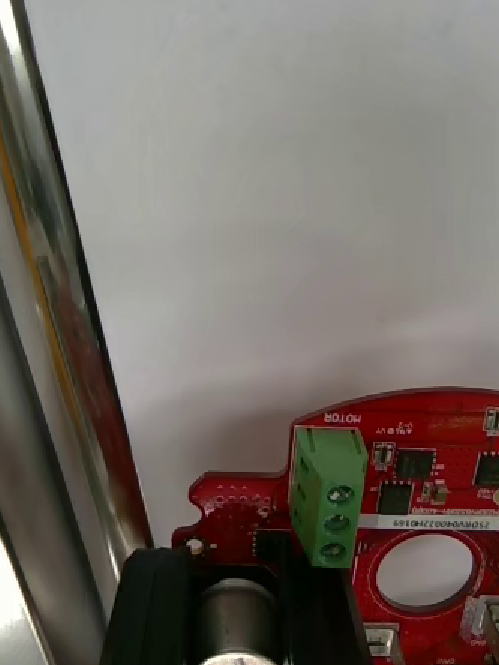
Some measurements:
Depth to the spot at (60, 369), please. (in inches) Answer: About 4.4 in from the camera.
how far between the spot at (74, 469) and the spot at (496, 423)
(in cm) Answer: It's about 8.0 cm.
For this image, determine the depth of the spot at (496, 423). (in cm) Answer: 10.3 cm, roughly.
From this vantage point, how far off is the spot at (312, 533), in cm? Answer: Roughly 9.3 cm from the viewpoint.
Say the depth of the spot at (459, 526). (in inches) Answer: It's roughly 4.3 in from the lens.
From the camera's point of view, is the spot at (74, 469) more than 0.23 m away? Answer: no
